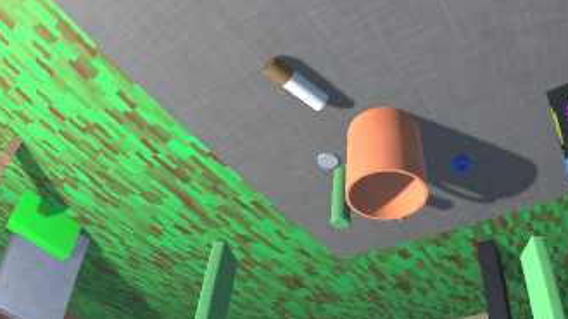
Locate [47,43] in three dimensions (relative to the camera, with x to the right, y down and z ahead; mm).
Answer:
(-849, -414, 1143)

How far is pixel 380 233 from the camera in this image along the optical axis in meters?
0.54

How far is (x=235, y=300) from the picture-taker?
101.91 inches

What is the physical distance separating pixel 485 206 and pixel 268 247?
1569 millimetres

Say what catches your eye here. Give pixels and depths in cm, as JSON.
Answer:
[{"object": "nut", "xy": [461, 162], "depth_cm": 39.1}, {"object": "coin", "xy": [327, 161], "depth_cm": 43.4}, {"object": "cylinder", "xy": [339, 202], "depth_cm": 40.4}, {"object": "battery", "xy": [296, 83], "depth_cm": 34.2}, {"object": "mug", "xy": [378, 152], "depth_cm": 32.7}]

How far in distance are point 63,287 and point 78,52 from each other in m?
1.44

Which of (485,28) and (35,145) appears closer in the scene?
(485,28)

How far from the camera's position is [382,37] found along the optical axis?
311 mm

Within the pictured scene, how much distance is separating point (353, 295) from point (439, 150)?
2103 mm

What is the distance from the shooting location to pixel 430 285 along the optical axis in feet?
6.82

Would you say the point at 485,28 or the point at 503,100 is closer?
the point at 485,28

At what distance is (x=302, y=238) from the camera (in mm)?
1827

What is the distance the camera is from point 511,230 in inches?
61.47

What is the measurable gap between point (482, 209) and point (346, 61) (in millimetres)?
293

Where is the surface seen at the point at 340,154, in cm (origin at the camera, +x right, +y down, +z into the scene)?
(6.4, -0.6, 42.5)

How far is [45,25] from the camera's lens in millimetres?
1085

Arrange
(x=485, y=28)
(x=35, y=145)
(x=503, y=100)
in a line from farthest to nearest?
(x=35, y=145) → (x=503, y=100) → (x=485, y=28)

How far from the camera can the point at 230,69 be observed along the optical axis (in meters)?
0.36
